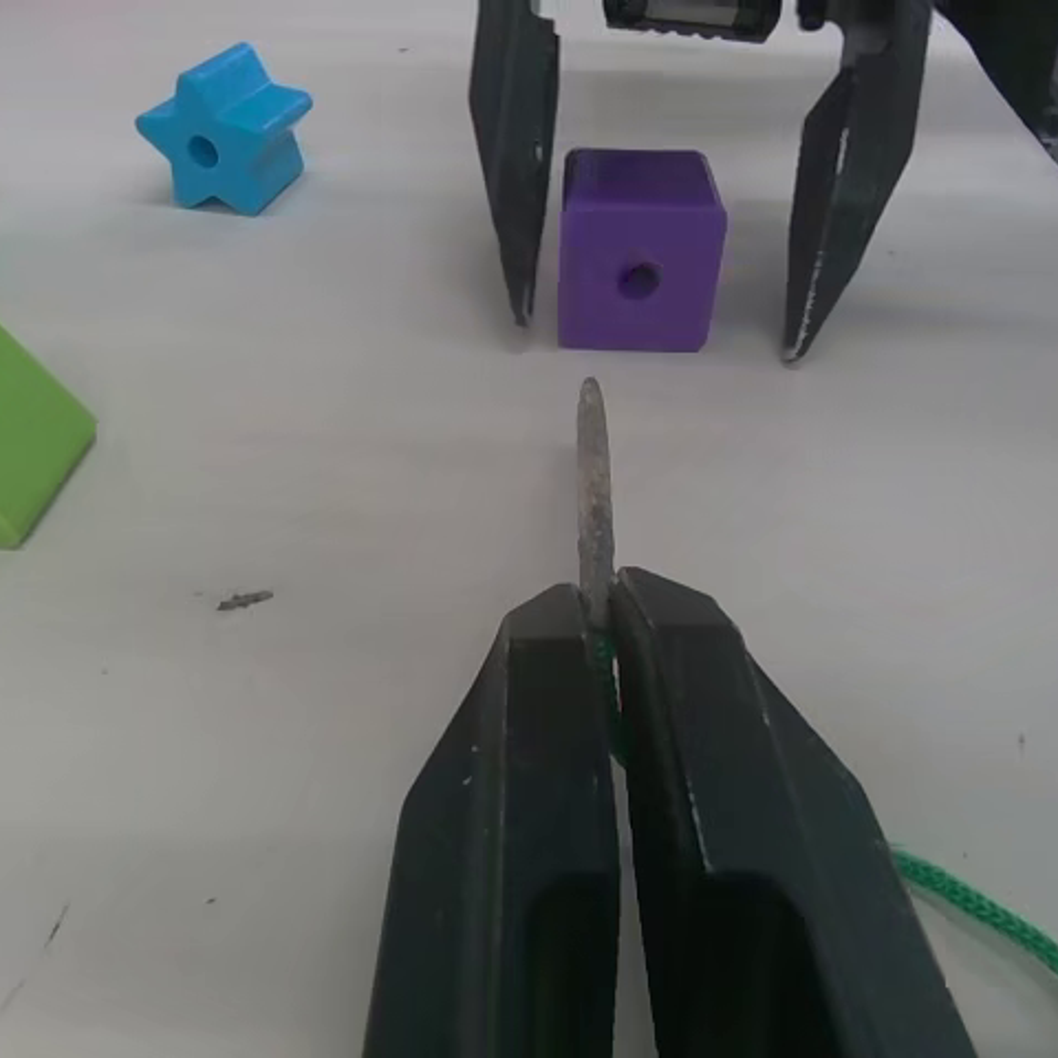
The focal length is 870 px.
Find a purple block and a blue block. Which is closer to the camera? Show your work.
Purple block: pixel (642, 210), depth: about 15.1 cm
Blue block: pixel (225, 137), depth: about 20.1 cm
Comparison: 15.1 < 20.1
Closer: purple block
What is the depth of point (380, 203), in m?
0.219
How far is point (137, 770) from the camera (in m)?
0.103
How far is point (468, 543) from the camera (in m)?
0.131
